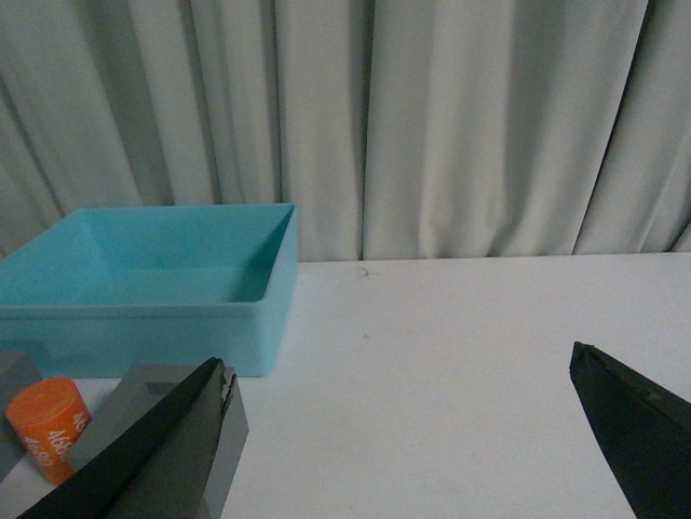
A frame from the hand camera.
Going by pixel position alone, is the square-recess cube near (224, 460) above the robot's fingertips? No
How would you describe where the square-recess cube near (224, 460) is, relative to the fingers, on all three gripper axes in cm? Left by 10.6 centimeters; down by 23.6 centimeters; forward by 14.1 centimeters
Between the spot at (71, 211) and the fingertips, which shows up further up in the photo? The spot at (71, 211)
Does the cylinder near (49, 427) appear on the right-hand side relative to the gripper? No
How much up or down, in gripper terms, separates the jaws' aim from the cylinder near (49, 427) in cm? Down by 19.4 centimeters
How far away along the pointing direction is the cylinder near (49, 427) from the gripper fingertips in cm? Approximately 13.7 centimeters
